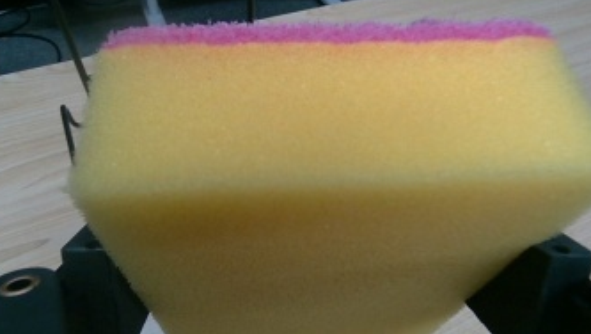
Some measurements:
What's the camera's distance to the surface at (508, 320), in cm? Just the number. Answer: 7.9
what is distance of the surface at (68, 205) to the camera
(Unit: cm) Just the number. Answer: 23.5
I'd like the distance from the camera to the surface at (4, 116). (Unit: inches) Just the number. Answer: 10.9
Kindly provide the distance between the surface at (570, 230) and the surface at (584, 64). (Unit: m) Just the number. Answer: 0.211
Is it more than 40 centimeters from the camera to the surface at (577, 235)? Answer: No.
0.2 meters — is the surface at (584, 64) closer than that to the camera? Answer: No.
